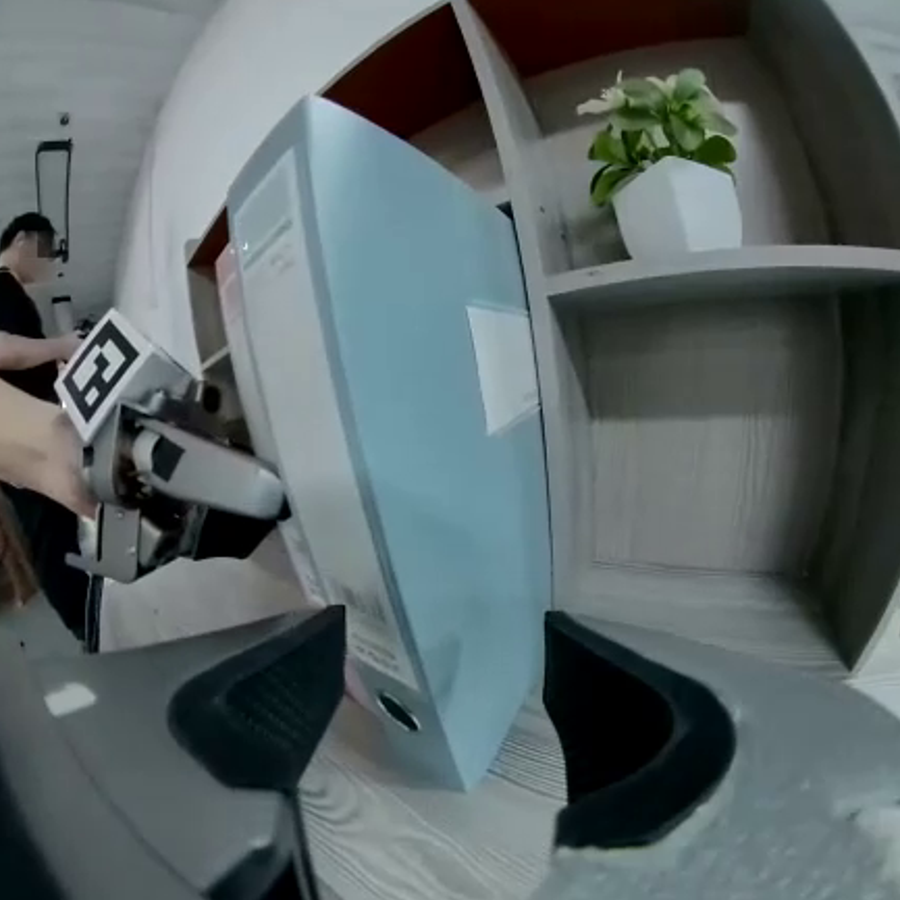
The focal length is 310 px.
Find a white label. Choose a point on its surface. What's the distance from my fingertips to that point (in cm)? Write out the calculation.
Where the fingertips would meet: pixel (422, 611), depth ≈ 10.7 cm
White label: pixel (499, 333), depth ≈ 14.8 cm
Forward = object depth - fingertip depth = 14.8 - 10.7 = 4.1 cm
Right of the fingertips ≈ 3.6 cm
Down from the fingertips ≈ -11.8 cm
Total distance = √(forward² + right² + down²) = √(4.1² + 3.6² + (-11.8)²) = 13.0 cm
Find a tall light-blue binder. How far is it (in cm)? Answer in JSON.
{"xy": [381, 273], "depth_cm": 8.8}
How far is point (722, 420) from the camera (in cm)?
23.2
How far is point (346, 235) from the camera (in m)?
0.077
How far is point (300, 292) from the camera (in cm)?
7.8
